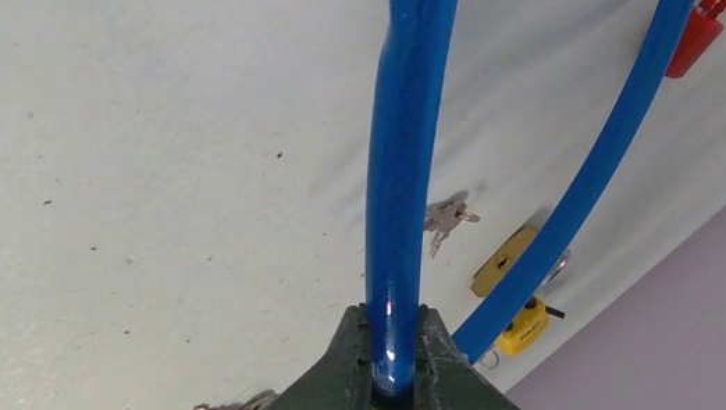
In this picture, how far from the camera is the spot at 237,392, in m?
It's 0.31 metres away.
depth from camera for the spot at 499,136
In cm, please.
Looks like 27 centimetres.
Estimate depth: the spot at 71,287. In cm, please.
Estimated at 19 centimetres.
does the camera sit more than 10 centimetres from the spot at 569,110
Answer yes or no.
Yes.
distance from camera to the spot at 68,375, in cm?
22 centimetres or so.
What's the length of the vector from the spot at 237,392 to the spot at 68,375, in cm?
10 centimetres or so.
